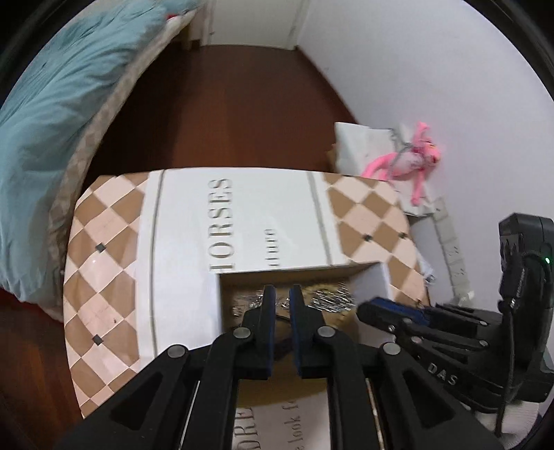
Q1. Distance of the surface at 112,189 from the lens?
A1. Maybe 240 mm.

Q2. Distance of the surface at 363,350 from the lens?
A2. Maybe 71 mm.

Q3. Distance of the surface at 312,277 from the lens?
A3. Maybe 235 mm.

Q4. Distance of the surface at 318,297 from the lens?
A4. Maybe 251 mm.

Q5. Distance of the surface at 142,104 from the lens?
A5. Maybe 879 mm.

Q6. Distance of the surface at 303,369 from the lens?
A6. Maybe 64 mm.

